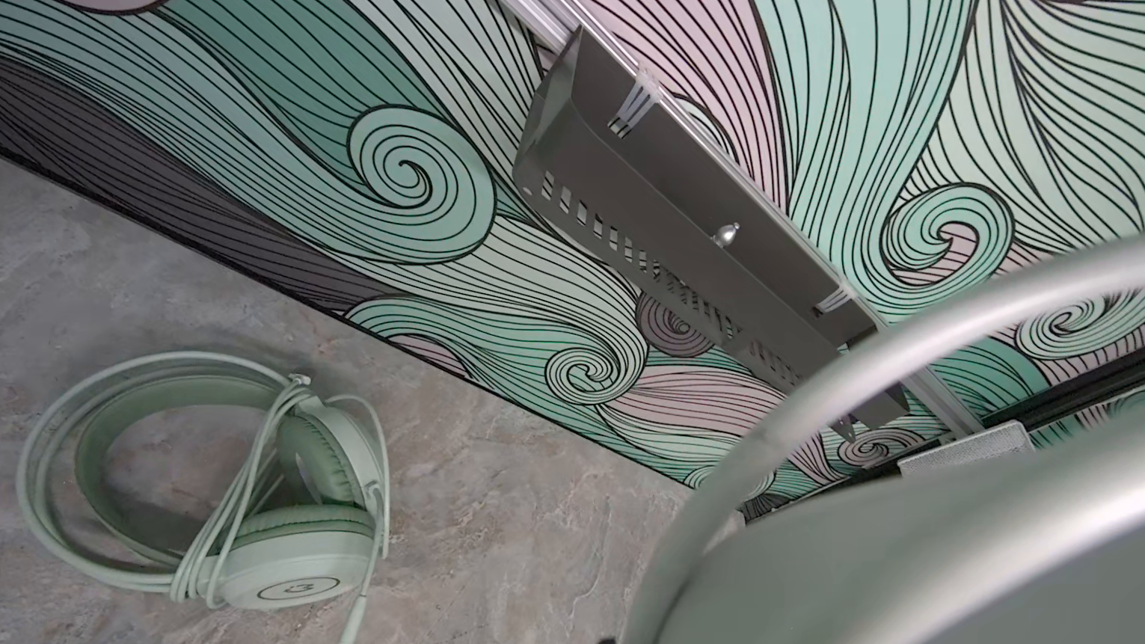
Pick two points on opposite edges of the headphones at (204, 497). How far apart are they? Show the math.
Physical size ≈ 18.1 cm
Edges: (178, 601), (241, 358)
Size in the image = √((241 − 178)² + (601 − 358)²) = 251 px
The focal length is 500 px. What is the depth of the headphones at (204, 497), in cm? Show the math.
Distance = focal length × physical size / size in the image = 500 × 18.1 / 251 = 36.1 cm
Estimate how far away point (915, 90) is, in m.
0.414
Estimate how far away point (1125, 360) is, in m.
0.631
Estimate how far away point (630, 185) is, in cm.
30.4
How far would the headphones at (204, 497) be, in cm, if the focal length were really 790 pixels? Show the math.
Distance = focal length × physical size / size in the image = 790 × 18.1 / 251 = 57.0 cm
